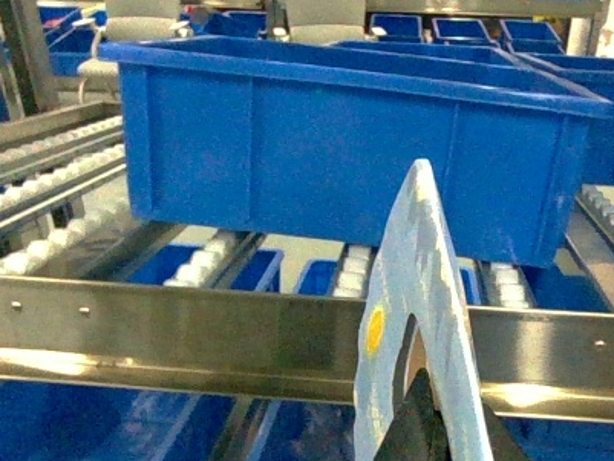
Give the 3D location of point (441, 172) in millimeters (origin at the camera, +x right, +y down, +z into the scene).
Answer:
(128, -55, 572)

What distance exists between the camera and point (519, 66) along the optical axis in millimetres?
801

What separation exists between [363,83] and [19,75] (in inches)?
37.49

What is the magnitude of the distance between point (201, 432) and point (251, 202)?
55.4 centimetres

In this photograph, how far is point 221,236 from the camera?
0.673 m

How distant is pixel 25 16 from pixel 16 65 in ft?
0.308

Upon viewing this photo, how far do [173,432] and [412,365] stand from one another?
2.950 ft

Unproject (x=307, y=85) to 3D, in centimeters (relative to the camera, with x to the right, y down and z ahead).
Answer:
(0.2, -13.4, 57.5)

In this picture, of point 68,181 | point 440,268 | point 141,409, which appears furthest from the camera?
point 141,409

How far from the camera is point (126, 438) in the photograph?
1.189 meters

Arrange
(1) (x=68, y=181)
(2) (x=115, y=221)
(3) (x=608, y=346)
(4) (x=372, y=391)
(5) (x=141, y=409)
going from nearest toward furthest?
(4) (x=372, y=391)
(3) (x=608, y=346)
(2) (x=115, y=221)
(1) (x=68, y=181)
(5) (x=141, y=409)

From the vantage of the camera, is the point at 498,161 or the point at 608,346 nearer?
the point at 608,346

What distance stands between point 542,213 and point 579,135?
0.264 ft

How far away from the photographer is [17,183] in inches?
42.75

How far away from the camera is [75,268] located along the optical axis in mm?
639

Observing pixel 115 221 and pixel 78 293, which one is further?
pixel 115 221

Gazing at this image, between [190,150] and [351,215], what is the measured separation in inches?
6.69

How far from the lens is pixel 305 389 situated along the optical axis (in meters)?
0.512

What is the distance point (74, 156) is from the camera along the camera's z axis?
122.4cm

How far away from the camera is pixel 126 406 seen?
123.7 centimetres

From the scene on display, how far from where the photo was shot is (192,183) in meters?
0.637

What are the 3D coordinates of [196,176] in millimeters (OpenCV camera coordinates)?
(-107, -53, 634)
